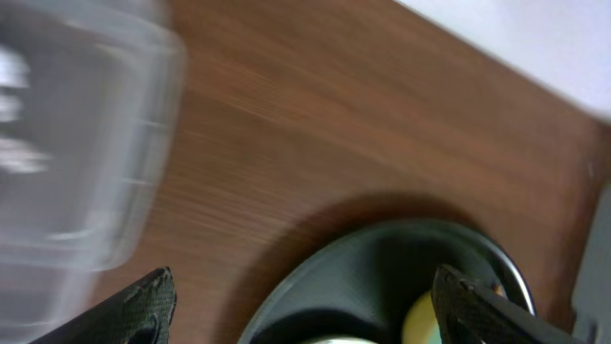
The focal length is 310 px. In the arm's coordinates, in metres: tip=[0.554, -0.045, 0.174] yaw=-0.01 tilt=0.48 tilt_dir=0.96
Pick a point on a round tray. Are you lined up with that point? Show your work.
Round tray: at (347, 295)
Spot straight below the gripper: (245, 198)
Gap right in the image: about 0.098 m
Gap up in the image: about -0.099 m
Image right, in the arm's axes = (cos(yaw), sin(yaw)) = (cos(-0.01), sin(-0.01)) = (1.000, -0.010)
Image up, in the arm's axes = (-sin(yaw), cos(yaw)) = (0.010, 1.000)
Move = gap right * image right + gap up * image up = 0.098 * (1.000, -0.010) + (-0.099) * (0.010, 1.000) = (0.097, -0.100) m
Goal = tip + move = (0.554, -0.045) + (0.097, -0.100) = (0.651, -0.145) m
Distance to move = sqrt(0.097^2 + (-0.100)^2) = 0.139 m
Lined up (within 0.02 m)? 0.139 >= 0.02, so no
